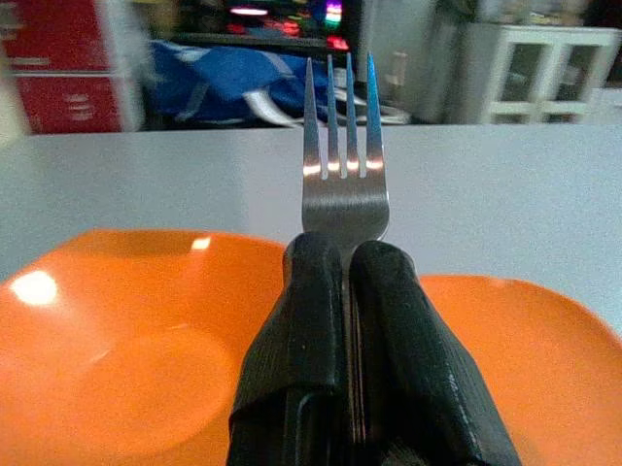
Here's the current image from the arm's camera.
1. What's the depth of the fork near (340,169) in this frame? (in centimetres)
~12.6 centimetres
2. How far is the spot at pixel (70,383) from where the picture was taken? (in centimetres)
~19.8 centimetres
3. What distance is the spot at pixel (105,93) from the camera at? (in centimetres)
~63.2 centimetres
4. Would you say the spot at pixel (129,408) sits under 10 centimetres away from the camera? (Y/N)
N
5. Give the depth of the spot at pixel (371,101) relative to the camera. (in centimetres)
~13.9 centimetres
6. From the camera, how far is the spot at pixel (296,251)? (in centimetres)
~9.5 centimetres
